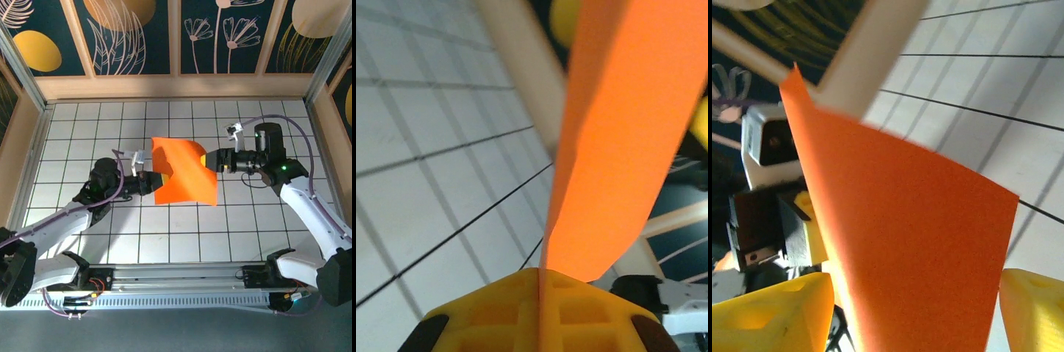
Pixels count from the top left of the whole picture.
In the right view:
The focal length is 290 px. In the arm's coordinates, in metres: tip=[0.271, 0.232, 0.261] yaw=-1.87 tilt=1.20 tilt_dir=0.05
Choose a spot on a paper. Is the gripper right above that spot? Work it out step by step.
Paper: at (909, 243)
Spot straight below the gripper: (914, 286)
Gap right in the picture: about 0.004 m
Gap up in the picture: about 0.011 m
Picture right, in the arm's axes = (cos(yaw), sin(yaw)) = (cos(-1.87), sin(-1.87)) = (-0.295, -0.956)
Picture up, in the arm's axes = (-sin(yaw), cos(yaw)) = (0.956, -0.295)
Move = gap right * picture right + gap up * picture up = 0.004 * (-0.295, -0.956) + 0.011 * (0.956, -0.295) = (0.009, -0.007) m
Target = tip + move = (0.271, 0.232) + (0.009, -0.007) = (0.280, 0.225) m
Distance to move = sqrt(0.009^2 + (-0.007)^2) = 0.011 m
Lined up (within 0.02 m)? 0.011 < 0.02, so yes
